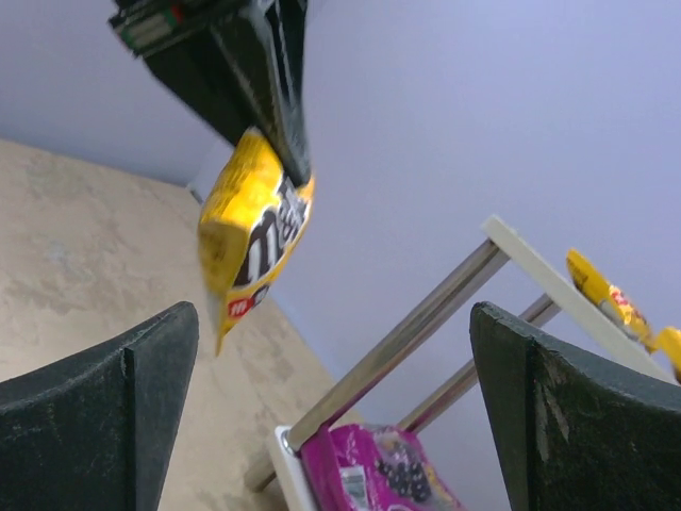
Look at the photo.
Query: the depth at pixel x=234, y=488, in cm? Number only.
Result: 43.8
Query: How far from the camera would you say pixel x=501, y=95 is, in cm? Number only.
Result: 68.4
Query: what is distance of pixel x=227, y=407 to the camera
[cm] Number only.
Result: 51.7
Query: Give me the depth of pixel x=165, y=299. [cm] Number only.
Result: 58.9
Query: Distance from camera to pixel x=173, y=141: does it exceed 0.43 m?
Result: yes
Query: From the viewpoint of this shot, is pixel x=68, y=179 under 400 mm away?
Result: no
